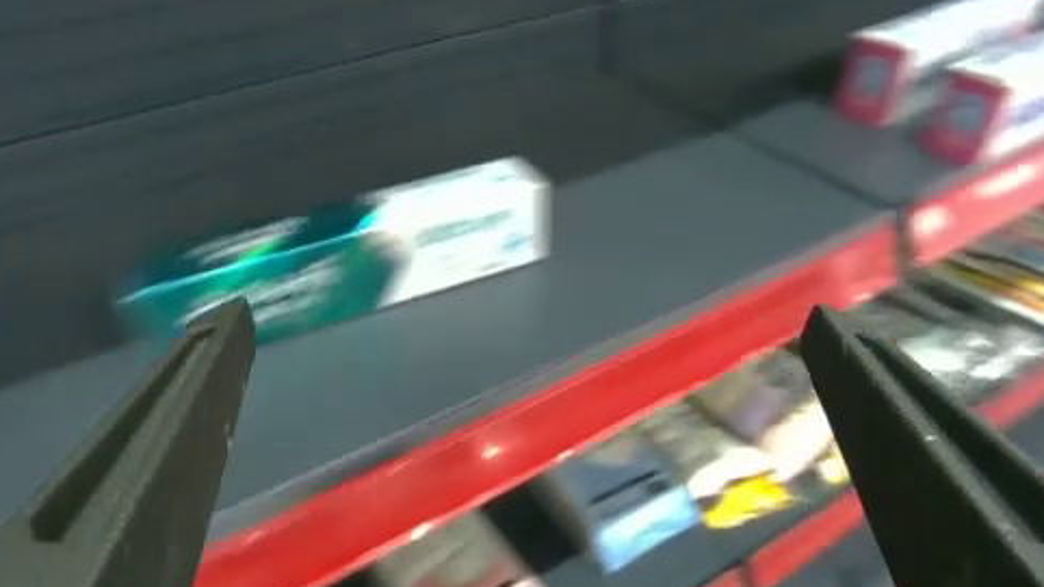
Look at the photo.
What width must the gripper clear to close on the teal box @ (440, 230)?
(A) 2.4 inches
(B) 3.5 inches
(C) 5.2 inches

(A)

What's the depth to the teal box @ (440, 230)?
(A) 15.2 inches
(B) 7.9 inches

(A)

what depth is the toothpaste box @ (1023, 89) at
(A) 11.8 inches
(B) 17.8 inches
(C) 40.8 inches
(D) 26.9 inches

(B)

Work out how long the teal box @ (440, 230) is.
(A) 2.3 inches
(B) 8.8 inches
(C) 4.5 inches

(B)

